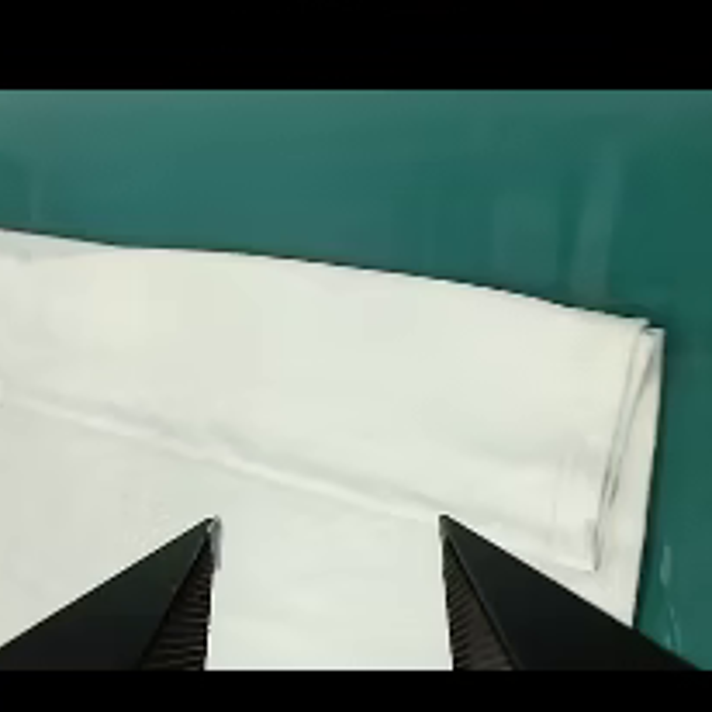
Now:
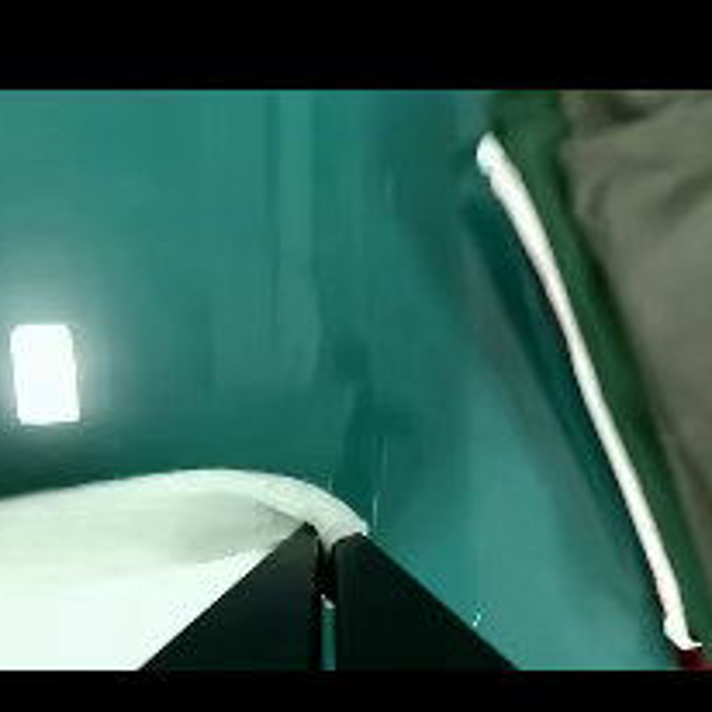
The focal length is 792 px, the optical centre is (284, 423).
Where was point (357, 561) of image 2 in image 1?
on the gripper
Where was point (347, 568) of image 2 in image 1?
on the gripper
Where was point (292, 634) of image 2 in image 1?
on the gripper
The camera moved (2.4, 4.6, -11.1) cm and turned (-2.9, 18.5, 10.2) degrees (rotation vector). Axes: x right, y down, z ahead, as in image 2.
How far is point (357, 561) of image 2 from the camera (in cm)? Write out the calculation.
Match in image 1: it moves with the camera, so can't triangulate
Depth by eye: about 14.4 cm
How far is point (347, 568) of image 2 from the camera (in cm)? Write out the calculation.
Match in image 1: it moves with the camera, so can't triangulate
Depth by eye: about 14.3 cm
